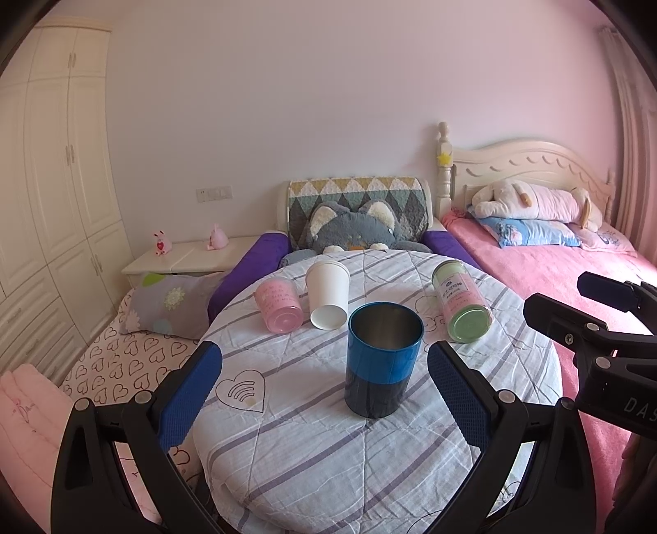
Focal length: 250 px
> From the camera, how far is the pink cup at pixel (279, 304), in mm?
around 340 mm
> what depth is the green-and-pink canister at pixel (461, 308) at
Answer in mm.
around 282 mm
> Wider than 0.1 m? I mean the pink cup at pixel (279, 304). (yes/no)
no
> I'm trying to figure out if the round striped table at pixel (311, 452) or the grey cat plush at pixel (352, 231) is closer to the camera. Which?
the round striped table
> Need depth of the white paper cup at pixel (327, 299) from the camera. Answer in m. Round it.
around 0.34 m
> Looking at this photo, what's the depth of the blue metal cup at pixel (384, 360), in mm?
around 182 mm
